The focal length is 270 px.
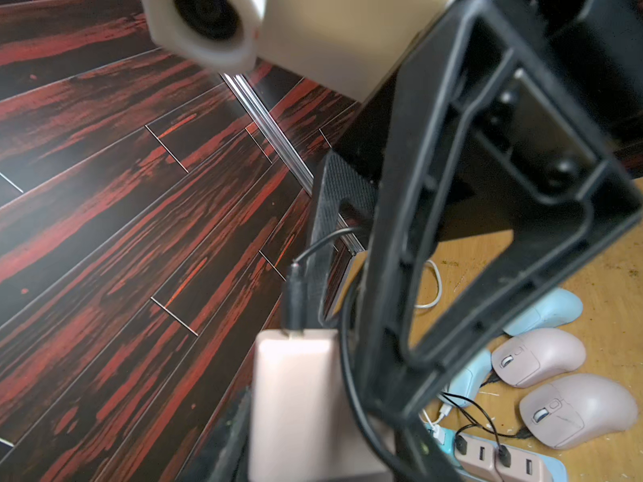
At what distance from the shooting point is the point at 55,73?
430mm

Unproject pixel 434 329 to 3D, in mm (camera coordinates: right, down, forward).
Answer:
(31, 23, 74)

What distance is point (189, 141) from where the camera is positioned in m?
0.584

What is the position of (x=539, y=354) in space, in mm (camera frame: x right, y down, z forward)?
(287, 140, 363)

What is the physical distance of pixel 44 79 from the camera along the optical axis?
41.8 centimetres

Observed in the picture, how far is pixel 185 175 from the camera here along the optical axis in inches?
21.97

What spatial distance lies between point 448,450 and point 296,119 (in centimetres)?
73.7

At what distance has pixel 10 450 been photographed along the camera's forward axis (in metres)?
0.313

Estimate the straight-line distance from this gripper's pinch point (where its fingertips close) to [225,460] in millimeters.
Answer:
36

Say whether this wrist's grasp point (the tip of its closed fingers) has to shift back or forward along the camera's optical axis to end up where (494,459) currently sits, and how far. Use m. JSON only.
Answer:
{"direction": "forward", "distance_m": 0.194}

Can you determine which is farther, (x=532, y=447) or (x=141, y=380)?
(x=141, y=380)

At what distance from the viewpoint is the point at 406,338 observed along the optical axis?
0.224ft

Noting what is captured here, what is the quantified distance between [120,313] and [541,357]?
0.615 metres

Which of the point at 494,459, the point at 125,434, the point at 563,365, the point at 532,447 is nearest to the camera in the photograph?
the point at 494,459

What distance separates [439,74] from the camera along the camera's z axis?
0.062m

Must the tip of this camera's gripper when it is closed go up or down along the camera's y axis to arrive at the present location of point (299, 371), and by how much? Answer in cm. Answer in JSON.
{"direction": "up", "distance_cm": 1.9}

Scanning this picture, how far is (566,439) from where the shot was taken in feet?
0.991

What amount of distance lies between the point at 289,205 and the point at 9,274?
55.4cm

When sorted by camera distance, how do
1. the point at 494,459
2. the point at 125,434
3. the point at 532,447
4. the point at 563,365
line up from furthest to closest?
the point at 125,434
the point at 563,365
the point at 532,447
the point at 494,459

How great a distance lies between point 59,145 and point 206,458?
553 millimetres

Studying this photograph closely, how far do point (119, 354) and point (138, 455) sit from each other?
145 millimetres

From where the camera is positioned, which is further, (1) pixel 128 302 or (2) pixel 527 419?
(1) pixel 128 302

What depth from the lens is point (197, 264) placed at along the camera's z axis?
53.6 cm

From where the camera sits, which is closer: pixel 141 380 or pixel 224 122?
pixel 141 380

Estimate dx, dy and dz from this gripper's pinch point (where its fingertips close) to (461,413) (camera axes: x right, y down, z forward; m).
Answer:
(0.205, 0.183, 0.301)

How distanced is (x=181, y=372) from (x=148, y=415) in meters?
0.072

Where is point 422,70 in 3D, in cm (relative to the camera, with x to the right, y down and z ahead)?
(2.4, -3.9, 6.7)
